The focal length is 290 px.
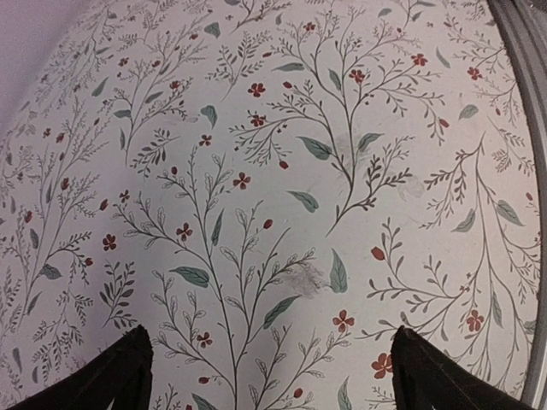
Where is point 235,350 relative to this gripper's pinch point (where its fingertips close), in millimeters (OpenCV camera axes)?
(-26, 58, 100)

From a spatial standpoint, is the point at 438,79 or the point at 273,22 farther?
the point at 273,22

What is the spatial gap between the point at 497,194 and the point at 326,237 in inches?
6.05

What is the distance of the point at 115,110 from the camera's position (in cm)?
28.8

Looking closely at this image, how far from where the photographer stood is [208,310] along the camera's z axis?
206 mm

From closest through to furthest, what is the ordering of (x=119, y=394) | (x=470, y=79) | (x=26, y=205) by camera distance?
(x=119, y=394)
(x=470, y=79)
(x=26, y=205)

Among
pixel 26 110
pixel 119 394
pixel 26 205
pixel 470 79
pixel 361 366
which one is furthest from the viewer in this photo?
pixel 26 110

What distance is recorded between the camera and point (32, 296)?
0.770ft

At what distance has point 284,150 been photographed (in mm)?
236

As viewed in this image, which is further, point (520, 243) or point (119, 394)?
point (520, 243)

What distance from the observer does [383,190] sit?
0.212 metres

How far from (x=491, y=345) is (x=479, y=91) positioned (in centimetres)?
23.1

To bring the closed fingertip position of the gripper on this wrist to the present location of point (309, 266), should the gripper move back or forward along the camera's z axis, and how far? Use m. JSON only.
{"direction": "forward", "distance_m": 0.111}

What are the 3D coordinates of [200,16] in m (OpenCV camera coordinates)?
(-0.091, -0.237, 0.317)

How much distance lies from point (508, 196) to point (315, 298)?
18.5 cm

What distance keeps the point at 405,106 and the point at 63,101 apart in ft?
1.380

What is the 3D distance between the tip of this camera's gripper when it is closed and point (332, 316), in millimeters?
110

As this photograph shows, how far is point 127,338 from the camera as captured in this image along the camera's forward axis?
80mm

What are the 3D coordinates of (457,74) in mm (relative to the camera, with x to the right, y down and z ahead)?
(188, -127, 234)

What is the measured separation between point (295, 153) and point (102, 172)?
0.194m

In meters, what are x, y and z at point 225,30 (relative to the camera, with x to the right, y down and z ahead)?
(-0.054, -0.200, 0.299)

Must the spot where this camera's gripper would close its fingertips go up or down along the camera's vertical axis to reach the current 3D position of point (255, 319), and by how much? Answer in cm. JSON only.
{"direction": "down", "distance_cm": 3.3}

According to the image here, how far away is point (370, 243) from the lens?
0.202m

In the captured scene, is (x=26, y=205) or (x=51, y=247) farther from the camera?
(x=26, y=205)

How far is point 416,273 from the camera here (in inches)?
7.45

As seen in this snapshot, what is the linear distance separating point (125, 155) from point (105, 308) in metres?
0.149

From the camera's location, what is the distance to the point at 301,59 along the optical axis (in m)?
0.265
